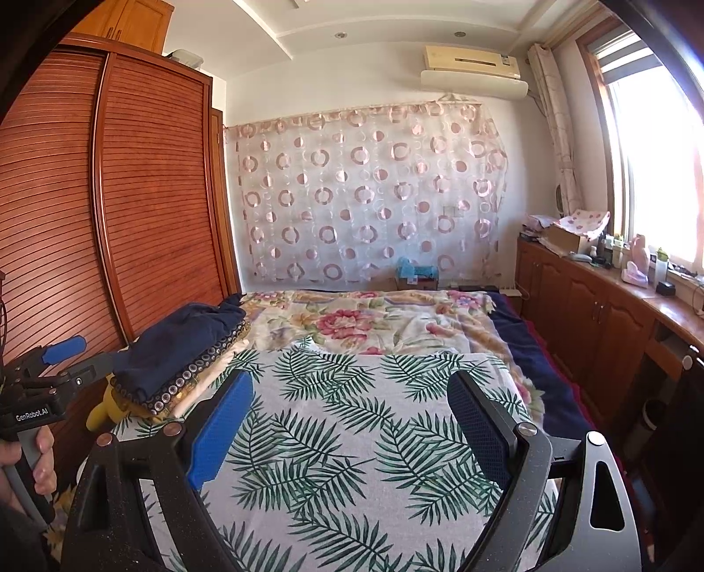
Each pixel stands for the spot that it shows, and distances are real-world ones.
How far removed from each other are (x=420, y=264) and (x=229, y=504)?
6.896ft

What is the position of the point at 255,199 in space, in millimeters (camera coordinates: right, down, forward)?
(-807, -884, 2163)

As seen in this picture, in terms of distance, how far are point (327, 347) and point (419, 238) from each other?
4.467 ft

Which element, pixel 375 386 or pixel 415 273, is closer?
pixel 375 386

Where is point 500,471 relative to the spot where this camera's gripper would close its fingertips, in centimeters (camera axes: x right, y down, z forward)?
(4.9, 2.0, -5.9)

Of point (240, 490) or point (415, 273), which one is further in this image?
point (415, 273)

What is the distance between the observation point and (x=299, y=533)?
23.0cm

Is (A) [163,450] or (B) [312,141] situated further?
(B) [312,141]

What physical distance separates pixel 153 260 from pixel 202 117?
31.63 inches

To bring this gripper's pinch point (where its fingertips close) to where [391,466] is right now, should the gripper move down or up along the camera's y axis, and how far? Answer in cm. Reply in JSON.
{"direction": "down", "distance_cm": 17.6}

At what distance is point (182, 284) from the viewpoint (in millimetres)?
1093

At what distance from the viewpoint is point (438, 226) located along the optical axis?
2024 mm

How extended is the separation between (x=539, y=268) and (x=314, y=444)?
192.2 cm

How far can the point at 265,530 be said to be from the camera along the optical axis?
230 mm

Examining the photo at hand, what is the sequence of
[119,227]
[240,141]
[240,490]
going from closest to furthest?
[240,490] < [119,227] < [240,141]

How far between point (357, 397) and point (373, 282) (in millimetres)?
1865

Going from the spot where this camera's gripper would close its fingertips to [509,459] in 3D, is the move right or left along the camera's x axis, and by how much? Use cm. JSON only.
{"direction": "right", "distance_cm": 5.0}

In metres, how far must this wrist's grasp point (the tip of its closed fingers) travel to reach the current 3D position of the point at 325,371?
0.409

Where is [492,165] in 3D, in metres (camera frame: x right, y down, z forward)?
(1.091, -1.064, 1.760)

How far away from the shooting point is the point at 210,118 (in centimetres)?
110.1

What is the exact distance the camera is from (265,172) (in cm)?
206.2

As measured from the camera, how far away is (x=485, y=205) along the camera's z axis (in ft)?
6.169

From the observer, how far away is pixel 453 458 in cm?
31.4

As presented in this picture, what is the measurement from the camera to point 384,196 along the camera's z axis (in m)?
2.018

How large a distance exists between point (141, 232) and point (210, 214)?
1.606 ft

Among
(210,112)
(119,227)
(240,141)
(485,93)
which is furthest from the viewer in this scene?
(240,141)

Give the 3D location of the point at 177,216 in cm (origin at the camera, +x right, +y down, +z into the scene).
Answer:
(-77.2, -38.6, 102.2)
